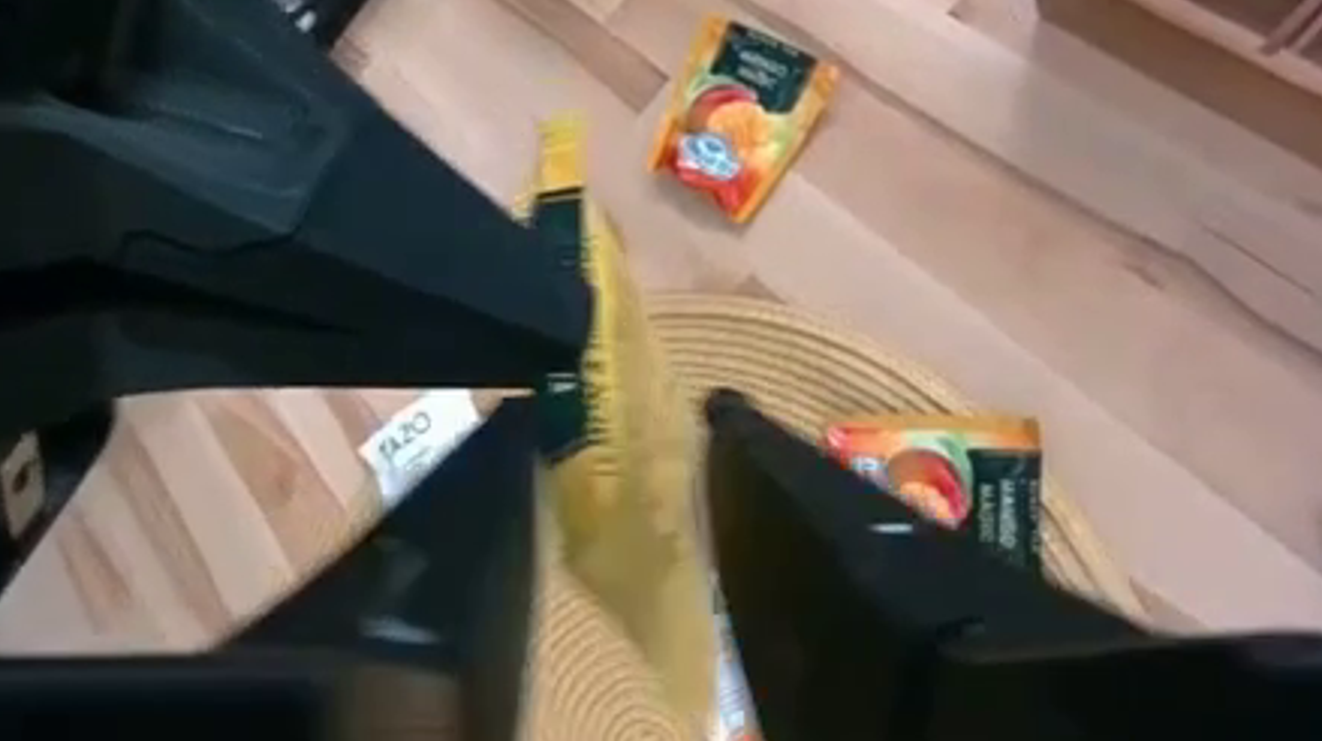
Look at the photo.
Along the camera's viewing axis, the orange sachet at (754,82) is 42.2 cm out.
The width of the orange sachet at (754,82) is 6.3 cm.
